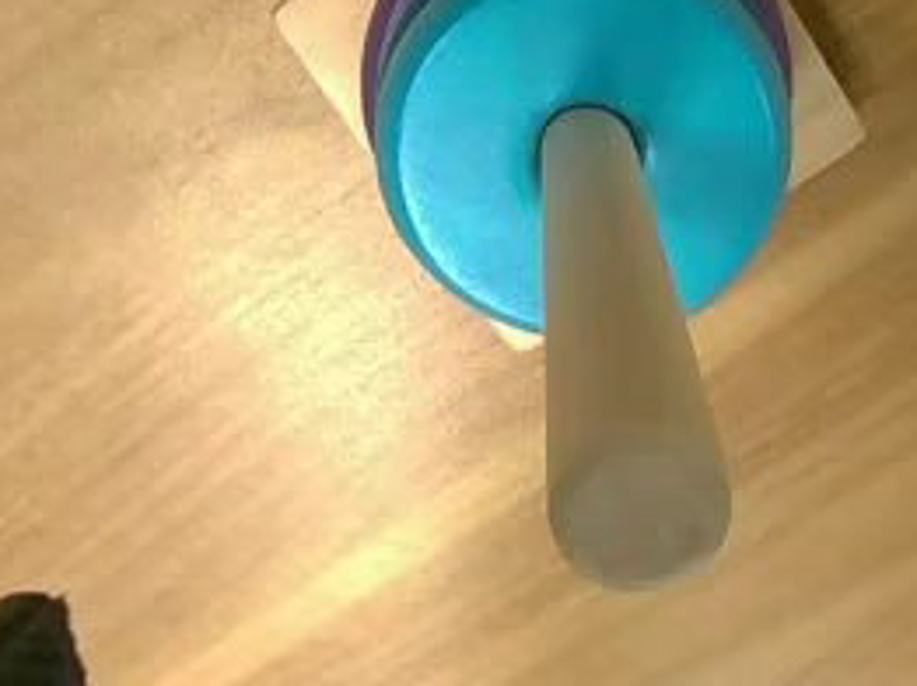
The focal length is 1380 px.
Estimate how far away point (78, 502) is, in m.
0.302
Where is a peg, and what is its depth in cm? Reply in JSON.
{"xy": [631, 379], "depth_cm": 12.3}
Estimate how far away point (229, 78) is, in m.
0.278
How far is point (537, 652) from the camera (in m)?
0.318
